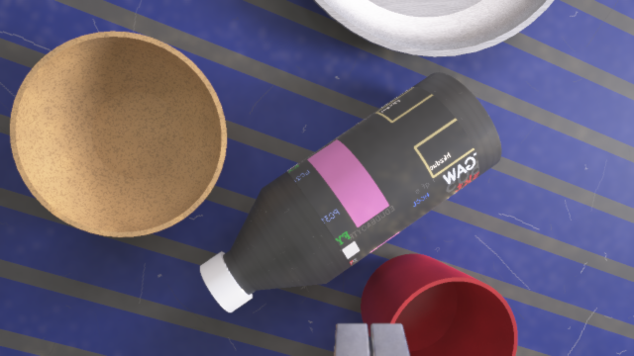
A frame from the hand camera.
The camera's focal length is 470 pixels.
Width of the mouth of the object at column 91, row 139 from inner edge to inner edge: 3.7 inches
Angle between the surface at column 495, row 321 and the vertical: 4 degrees
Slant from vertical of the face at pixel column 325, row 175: 45 degrees
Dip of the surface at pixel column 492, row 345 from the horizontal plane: 86 degrees
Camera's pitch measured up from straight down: 11 degrees
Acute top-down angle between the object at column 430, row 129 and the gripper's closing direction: 32 degrees
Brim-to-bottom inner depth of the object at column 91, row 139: 1.4 inches
